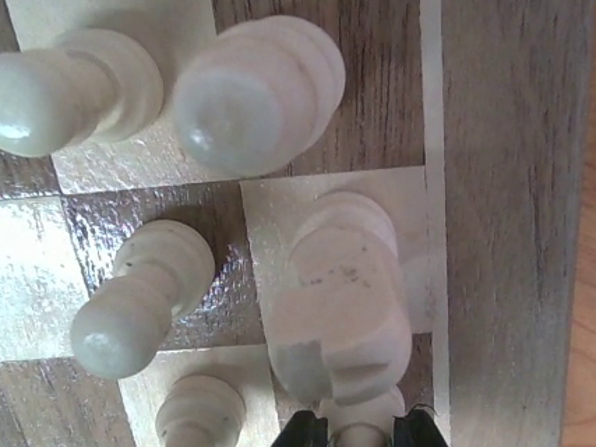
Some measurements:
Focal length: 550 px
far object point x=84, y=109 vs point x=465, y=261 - Point x=465, y=261.
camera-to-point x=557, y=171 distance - 8.4 cm.
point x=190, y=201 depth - 9.2 cm.
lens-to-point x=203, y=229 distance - 9.3 cm.
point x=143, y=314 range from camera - 7.4 cm.
